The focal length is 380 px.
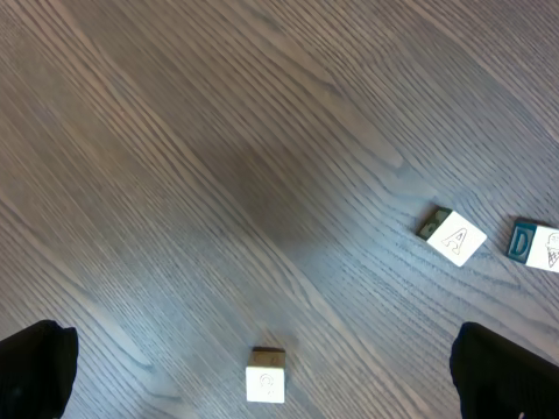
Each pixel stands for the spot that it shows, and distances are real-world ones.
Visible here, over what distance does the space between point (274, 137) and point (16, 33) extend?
0.839 ft

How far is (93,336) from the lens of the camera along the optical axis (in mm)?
343

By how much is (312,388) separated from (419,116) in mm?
245

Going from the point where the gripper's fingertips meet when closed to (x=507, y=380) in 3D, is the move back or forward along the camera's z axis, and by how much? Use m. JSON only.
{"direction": "back", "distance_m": 0.018}

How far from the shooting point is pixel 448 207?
1.025ft

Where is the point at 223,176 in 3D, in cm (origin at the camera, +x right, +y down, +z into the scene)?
(-4.9, -2.8, 32.2)

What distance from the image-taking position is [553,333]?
12.39 inches

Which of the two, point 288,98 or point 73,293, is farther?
point 73,293

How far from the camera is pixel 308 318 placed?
0.327 meters

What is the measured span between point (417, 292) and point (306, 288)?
0.090 meters

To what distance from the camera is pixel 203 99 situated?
318mm

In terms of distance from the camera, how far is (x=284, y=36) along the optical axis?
0.310 metres

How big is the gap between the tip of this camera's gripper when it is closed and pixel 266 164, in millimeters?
235

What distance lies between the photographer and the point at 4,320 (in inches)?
13.71

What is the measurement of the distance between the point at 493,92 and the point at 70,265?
38.9 cm

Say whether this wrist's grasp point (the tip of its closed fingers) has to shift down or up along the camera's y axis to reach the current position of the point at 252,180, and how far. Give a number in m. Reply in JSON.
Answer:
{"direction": "up", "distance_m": 0.058}

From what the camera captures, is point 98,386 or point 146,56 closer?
point 146,56

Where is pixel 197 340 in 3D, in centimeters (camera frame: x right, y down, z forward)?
(-7.5, 11.8, 33.6)

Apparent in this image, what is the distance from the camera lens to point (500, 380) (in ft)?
0.259

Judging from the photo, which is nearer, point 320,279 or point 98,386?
point 320,279

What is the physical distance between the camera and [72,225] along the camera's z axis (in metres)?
0.335

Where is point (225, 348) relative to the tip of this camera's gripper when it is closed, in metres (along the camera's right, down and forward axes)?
(-0.040, 0.090, 0.240)

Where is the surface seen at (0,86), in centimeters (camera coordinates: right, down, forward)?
(-25.9, -11.4, 32.9)

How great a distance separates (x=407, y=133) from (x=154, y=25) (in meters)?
0.230
